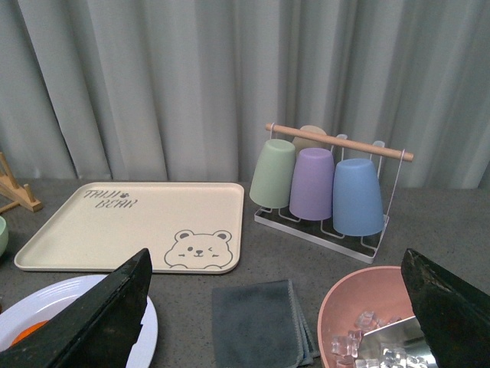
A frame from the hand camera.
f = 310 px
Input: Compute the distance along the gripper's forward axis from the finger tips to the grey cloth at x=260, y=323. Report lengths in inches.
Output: About 7.2 in.
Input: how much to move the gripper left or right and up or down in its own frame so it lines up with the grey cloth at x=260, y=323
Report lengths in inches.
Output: Right 0.4 in, down 11.3 in.
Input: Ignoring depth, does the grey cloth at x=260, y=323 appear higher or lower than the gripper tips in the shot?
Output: Lower.
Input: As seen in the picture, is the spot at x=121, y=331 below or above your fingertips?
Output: Below.
